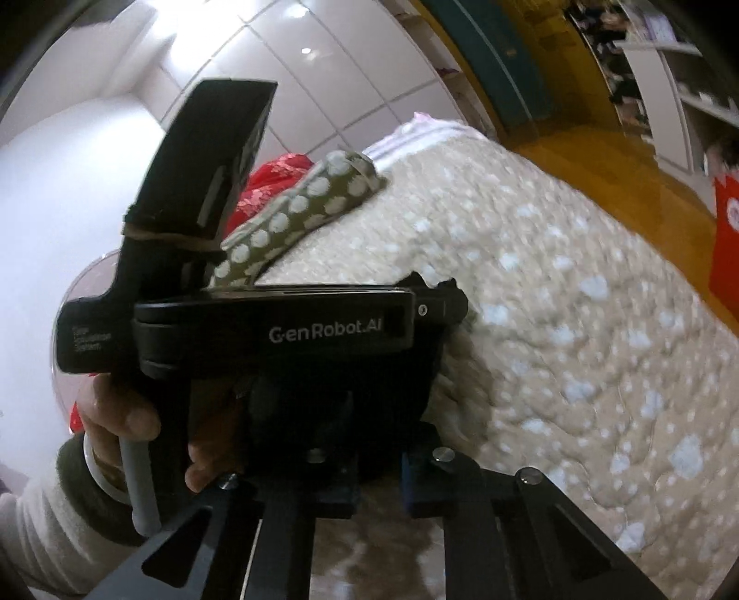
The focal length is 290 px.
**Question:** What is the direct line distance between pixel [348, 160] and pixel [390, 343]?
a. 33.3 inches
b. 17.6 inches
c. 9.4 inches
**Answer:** b

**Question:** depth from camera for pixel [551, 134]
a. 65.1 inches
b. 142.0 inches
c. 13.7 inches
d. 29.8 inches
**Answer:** a

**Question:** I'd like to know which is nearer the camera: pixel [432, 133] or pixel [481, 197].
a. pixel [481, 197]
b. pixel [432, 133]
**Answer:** a

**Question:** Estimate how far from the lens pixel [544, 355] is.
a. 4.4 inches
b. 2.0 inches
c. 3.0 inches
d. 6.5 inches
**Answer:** a

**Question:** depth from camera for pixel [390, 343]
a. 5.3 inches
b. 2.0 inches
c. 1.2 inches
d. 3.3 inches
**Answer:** d

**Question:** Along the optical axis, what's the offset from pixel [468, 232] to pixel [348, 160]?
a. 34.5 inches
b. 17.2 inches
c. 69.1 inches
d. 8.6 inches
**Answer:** d

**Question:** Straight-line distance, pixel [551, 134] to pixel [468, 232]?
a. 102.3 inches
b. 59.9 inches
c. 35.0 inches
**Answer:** a

